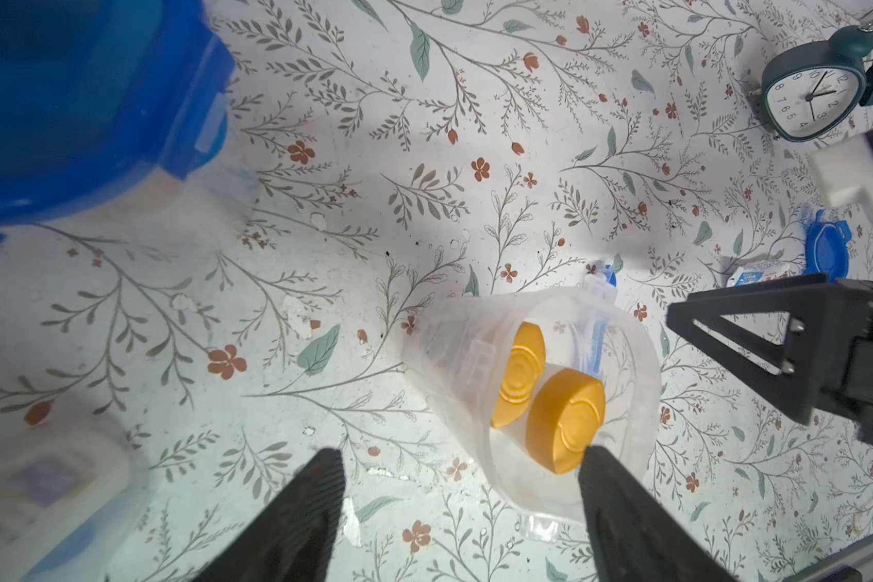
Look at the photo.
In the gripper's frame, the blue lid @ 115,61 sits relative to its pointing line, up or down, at 9.2 centimeters up.
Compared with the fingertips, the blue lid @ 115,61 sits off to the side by 8.0 centimeters left.
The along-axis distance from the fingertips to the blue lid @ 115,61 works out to 2.7 centimeters.
